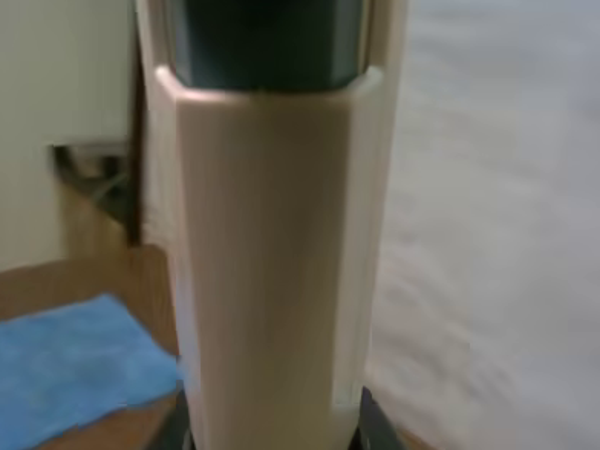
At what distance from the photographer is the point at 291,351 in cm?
6.0

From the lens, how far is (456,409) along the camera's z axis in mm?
613

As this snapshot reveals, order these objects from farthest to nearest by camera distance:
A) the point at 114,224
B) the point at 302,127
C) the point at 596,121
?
the point at 114,224 → the point at 596,121 → the point at 302,127

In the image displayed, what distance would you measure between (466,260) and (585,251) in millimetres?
125

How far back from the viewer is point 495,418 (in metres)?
0.578

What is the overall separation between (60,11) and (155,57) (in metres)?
1.948

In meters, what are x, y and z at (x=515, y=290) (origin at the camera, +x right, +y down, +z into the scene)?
(0.229, 0.070, 0.547)

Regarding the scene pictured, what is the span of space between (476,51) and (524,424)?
40.7 centimetres

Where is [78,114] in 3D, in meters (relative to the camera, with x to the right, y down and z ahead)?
(-0.819, -0.410, 1.821)

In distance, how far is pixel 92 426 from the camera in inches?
24.23

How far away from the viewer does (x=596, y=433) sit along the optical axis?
1.648ft

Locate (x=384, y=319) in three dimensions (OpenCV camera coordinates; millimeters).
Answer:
(114, 127, 680)

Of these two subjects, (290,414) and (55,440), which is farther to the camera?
(55,440)

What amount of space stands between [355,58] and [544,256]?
0.533 metres

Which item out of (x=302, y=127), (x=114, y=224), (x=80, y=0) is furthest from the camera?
(x=80, y=0)

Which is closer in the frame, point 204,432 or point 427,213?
point 204,432

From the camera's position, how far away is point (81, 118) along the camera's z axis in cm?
182.9

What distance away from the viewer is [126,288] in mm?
951

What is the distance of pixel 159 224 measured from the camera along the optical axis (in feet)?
3.709

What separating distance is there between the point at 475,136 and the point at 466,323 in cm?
21.4

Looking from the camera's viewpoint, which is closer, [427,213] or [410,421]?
[427,213]

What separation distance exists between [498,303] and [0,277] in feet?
2.892

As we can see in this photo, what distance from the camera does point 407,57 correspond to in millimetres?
612
